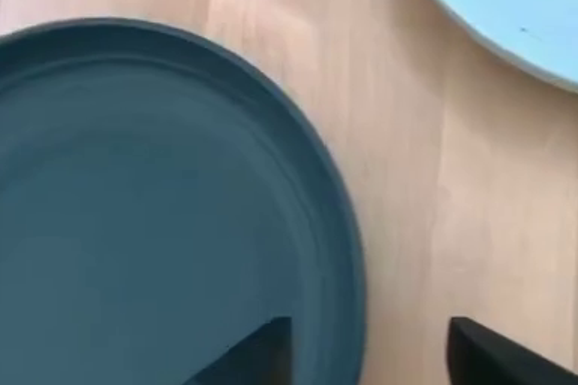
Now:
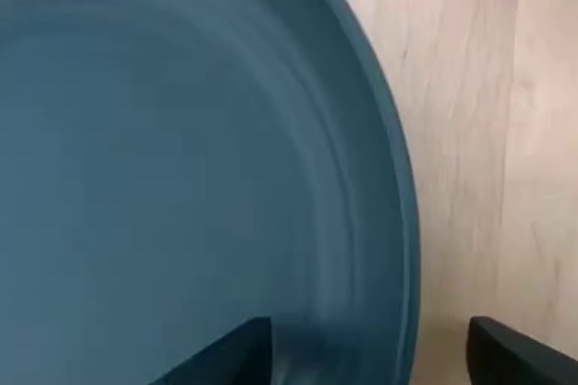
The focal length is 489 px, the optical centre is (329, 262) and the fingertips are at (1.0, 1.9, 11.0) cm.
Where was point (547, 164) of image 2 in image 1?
[458, 246]
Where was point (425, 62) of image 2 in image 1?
[379, 173]
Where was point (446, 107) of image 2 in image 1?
[392, 206]
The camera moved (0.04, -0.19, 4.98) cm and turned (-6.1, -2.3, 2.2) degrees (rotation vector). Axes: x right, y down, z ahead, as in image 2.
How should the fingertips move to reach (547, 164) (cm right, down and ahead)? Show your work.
Match in image 1: (458, 246)
Lens distortion: small
With the camera's turn undone = (458, 246) rotated by (6.1, 2.3, -2.2) degrees = (479, 188)
Parallax in x = 479 - 547 = -68 px
Pixels from centre = 479 - 329 = 150 px
Depth = (focal length * move right - pixels from centre * move ahead) / parallax = (489 * 0.04 - 150 * 4.98) / (-68) = (19.56 - 747) / (-68) = -727.44 / (-68) = 10.7 cm
Right of the camera = (x - centre x) * depth / focal length = (547 - 329) * 10.7 / 489 = 4.8 cm
Down from the camera = (y - centre y) * depth / focal length = (164 - 262) * 10.7 / 489 = -2.1 cm
Offset = (right, down, depth) - fingertips = (4.8, -2.1, 10.7) - (1.0, 1.9, 11.0) = (3.8, -4.0, -0.3) cm
Would closing now pinch that exact spot? no
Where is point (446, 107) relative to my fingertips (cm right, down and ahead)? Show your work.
Match in image 1: (392, 206)
Lens distortion: small
With the camera's turn undone = (392, 206) rotated by (6.1, 2.3, -2.2) degrees = (410, 149)
Parallax in y = 149 - 107 = 42 px
Pixels from centre = 149 - 262 = -113 px
Depth = (focal length * move down - pixels from centre * move ahead) / parallax = (489 * (-0.19) - (-113) * 4.98) / 42 = (-92.91 - (-562.74)) / 42 = 469.83 / 42 = 11.2 cm
Right of the camera = (x - centre x) * depth / focal length = (446 - 329) * 11.2 / 489 = 2.7 cm
Down from the camera = (y - centre y) * depth / focal length = (107 - 262) * 11.2 / 489 = -3.6 cm
Offset = (right, down, depth) - fingertips = (2.7, -3.6, 11.2) - (1.0, 1.9, 11.0) = (1.7, -5.5, 0.2) cm
Would closing now pinch that exact spot? no
